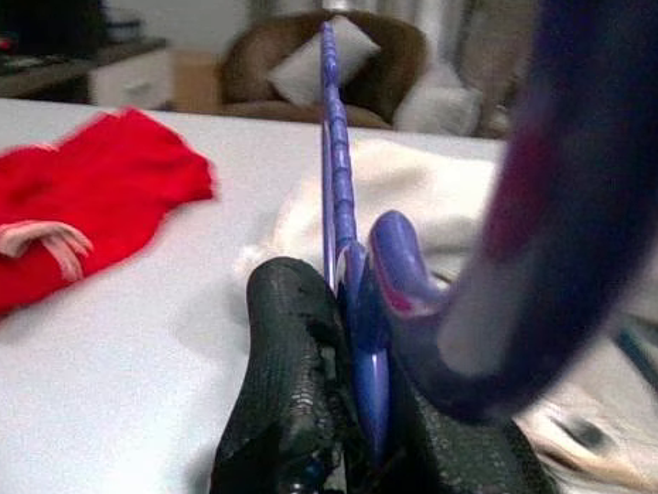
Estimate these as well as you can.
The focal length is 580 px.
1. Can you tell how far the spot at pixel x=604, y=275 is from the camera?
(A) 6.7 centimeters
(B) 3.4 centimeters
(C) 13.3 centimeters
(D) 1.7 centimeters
(A) 6.7 centimeters
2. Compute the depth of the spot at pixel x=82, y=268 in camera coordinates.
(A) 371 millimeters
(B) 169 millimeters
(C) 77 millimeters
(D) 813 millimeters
(A) 371 millimeters
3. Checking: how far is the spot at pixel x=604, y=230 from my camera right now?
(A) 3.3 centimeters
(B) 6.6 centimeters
(B) 6.6 centimeters
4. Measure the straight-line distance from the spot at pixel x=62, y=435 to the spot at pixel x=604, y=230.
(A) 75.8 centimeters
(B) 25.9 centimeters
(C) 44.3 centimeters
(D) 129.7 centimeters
(B) 25.9 centimeters
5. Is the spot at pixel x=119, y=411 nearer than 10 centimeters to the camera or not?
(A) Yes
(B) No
(B) No
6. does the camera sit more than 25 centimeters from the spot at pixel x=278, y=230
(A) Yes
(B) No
(A) Yes
